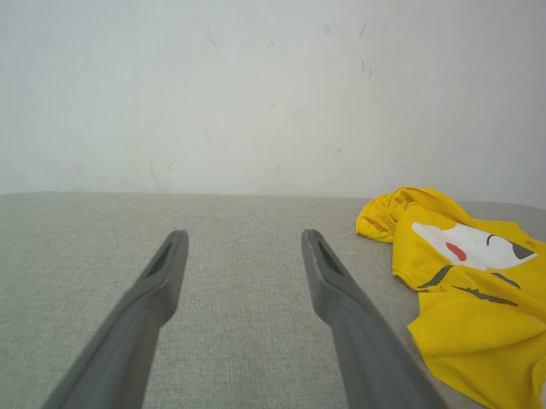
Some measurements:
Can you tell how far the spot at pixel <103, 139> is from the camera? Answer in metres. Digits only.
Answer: 0.515
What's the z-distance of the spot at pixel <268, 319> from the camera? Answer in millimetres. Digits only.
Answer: 228
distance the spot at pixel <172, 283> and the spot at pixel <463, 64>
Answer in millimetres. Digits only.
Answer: 681
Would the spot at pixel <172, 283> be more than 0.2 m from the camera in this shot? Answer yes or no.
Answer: no
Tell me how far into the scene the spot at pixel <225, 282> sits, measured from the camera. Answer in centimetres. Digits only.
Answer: 25.8
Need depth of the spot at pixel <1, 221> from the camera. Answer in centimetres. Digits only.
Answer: 32.1
